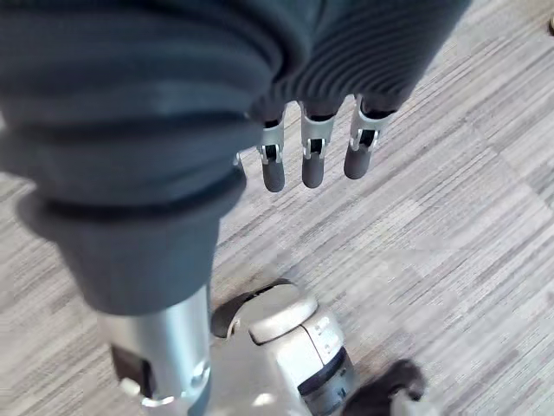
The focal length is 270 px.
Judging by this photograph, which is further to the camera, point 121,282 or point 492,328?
point 492,328

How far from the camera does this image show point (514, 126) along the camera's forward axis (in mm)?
586

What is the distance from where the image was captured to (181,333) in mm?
73

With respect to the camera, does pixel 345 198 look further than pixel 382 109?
Yes

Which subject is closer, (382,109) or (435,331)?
(382,109)

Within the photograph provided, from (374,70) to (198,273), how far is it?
0.070 metres

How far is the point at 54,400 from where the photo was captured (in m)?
0.518

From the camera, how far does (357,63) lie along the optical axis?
70 mm

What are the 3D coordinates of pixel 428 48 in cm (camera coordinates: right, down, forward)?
(4.5, -4.7, 7.5)

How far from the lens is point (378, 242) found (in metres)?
0.566

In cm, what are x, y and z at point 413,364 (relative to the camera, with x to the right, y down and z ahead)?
(30.3, 29.0, 55.6)

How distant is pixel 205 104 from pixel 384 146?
607 millimetres

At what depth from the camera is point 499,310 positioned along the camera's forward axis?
56.9cm

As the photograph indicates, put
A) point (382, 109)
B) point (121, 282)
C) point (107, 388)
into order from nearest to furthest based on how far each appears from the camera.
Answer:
point (121, 282)
point (382, 109)
point (107, 388)

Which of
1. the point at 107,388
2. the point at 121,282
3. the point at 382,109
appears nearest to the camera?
the point at 121,282

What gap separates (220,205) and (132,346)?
0.044 m

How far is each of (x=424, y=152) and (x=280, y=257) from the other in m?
0.375

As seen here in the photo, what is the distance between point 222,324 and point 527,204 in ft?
2.260

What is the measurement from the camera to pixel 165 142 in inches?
1.74

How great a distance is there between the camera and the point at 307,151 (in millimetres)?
180

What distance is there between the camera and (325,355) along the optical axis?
0.319 meters

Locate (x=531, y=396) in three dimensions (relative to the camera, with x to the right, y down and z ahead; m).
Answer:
(0.565, 0.371, 0.563)

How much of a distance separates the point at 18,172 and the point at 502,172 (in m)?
0.772
